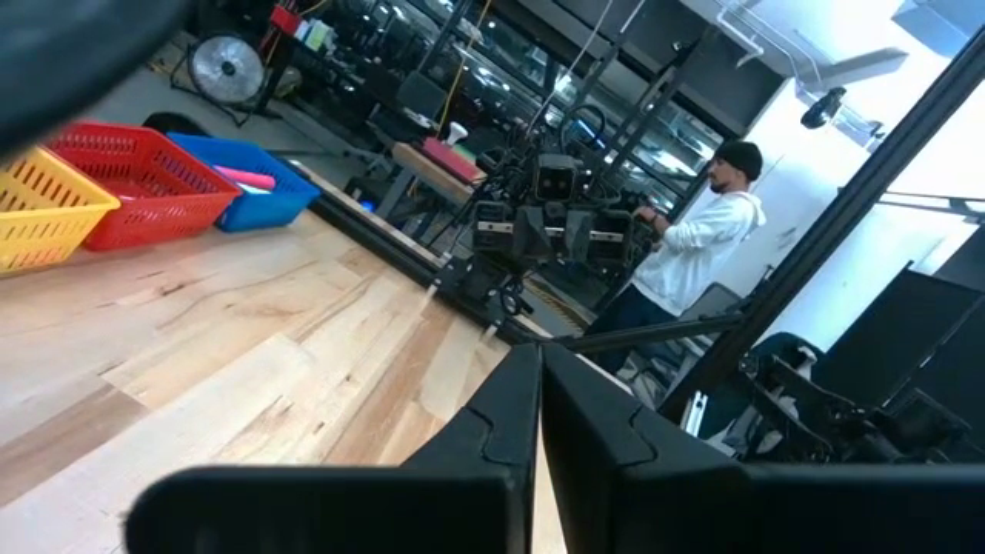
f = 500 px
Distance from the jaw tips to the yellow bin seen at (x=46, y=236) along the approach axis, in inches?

Approximately 8.1 inches.

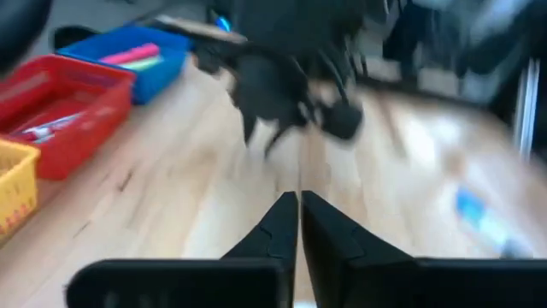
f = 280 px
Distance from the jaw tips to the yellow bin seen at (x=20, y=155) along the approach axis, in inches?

Approximately 4.1 inches.

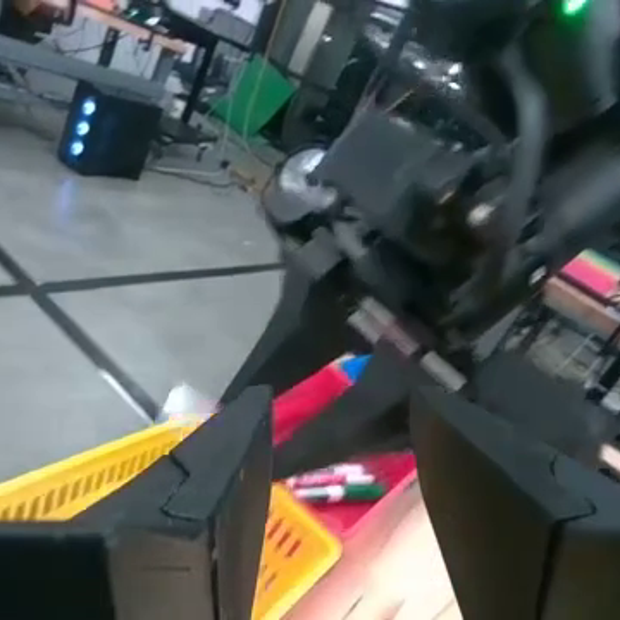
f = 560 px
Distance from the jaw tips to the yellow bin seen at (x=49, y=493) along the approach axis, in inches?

Approximately 4.4 inches.

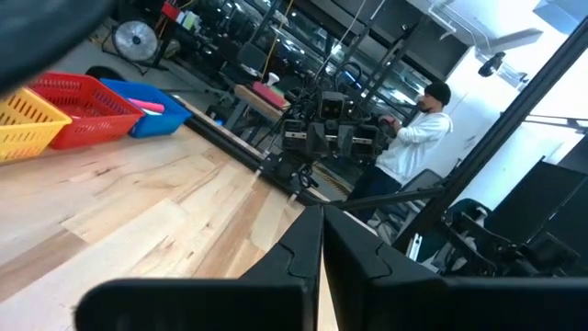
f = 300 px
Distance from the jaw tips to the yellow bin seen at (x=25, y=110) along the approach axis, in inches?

Approximately 9.7 inches.

